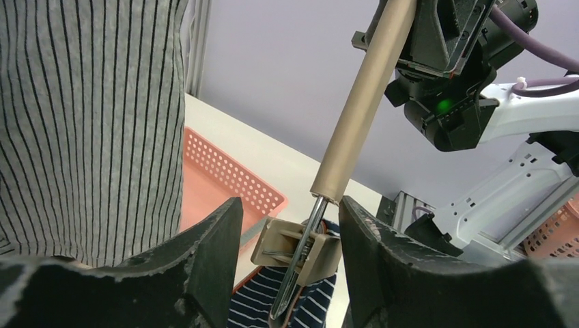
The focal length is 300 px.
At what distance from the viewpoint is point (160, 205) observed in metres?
0.220

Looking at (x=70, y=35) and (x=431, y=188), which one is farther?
(x=431, y=188)

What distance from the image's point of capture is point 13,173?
0.183m

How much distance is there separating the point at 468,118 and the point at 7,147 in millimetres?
365

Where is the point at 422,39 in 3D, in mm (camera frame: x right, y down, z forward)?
(74, -72, 168)

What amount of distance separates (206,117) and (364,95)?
760 mm

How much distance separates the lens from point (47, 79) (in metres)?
0.156

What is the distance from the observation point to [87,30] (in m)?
0.147

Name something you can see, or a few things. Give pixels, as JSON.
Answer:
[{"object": "navy cloth", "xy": [311, 301]}]

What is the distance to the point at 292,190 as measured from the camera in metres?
0.704

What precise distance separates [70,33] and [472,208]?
526 millimetres

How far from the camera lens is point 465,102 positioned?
28.6 centimetres

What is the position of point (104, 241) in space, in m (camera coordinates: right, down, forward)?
(-0.142, 0.058, 0.220)

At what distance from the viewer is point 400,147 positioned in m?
0.795

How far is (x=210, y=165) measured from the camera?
62.9 cm

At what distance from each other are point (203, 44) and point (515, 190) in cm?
85.6

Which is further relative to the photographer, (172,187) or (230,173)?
(230,173)

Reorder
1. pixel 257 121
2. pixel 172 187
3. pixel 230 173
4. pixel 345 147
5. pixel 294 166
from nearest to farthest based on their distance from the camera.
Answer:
pixel 345 147, pixel 172 187, pixel 230 173, pixel 294 166, pixel 257 121
